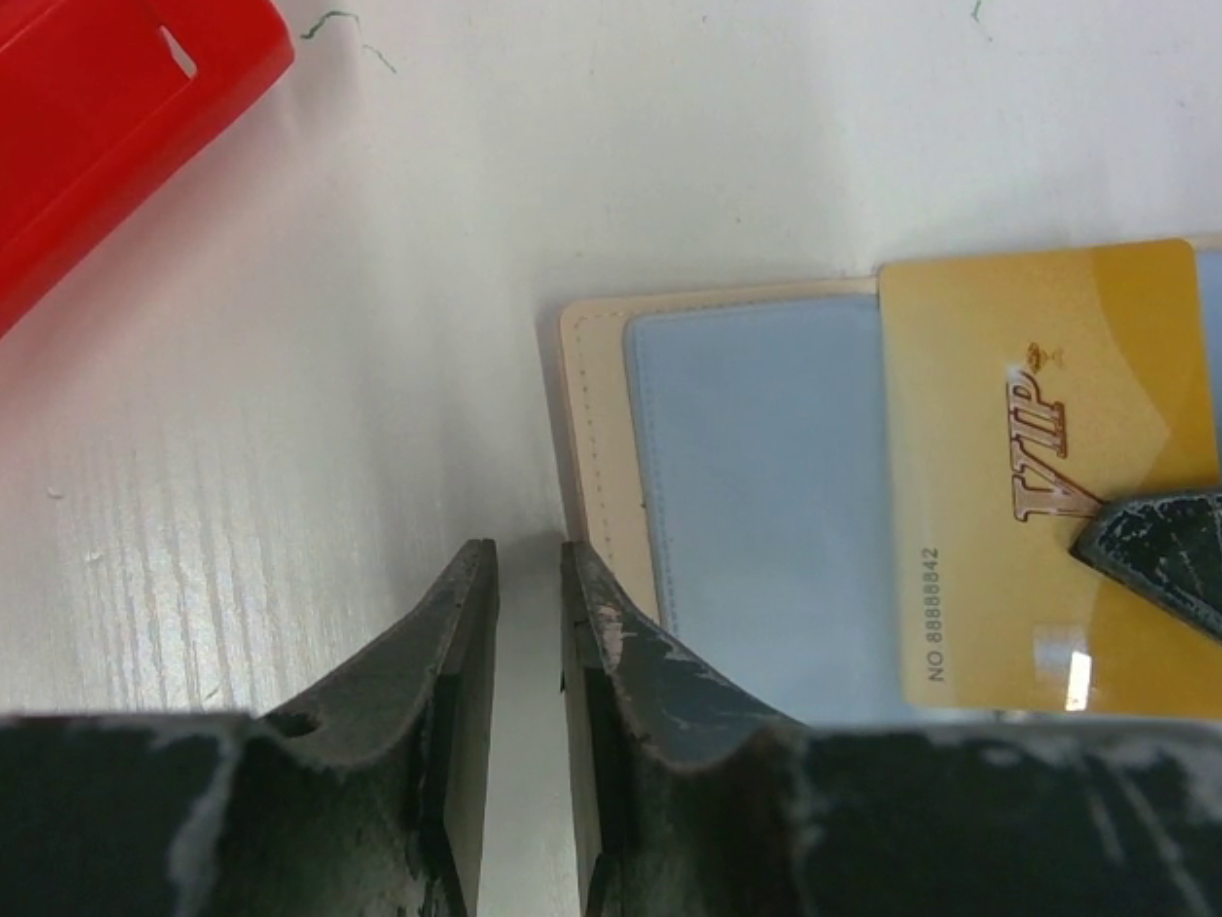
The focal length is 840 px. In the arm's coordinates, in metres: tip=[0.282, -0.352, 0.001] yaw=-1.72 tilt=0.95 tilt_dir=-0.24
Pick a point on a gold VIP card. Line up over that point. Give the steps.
Gold VIP card: at (1051, 409)
Where the gripper would land: (527, 560)
Error right in the picture ≈ 0.098 m
Error up in the picture ≈ 0.028 m
Picture right, in the arm's axes = (cos(yaw), sin(yaw)) = (cos(-1.72), sin(-1.72)) = (-0.149, -0.989)
Picture up, in the arm's axes = (-sin(yaw), cos(yaw)) = (0.989, -0.149)
Move = error right * picture right + error up * picture up = 0.098 * (-0.149, -0.989) + 0.028 * (0.989, -0.149) = (0.013, -0.101) m
New position = tip + move = (0.282, -0.352) + (0.013, -0.101) = (0.295, -0.453) m
Length of the move = sqrt(0.013^2 + (-0.101)^2) = 0.102 m
Lined up already (within 0.02 m)? 0.102 >= 0.02, so no
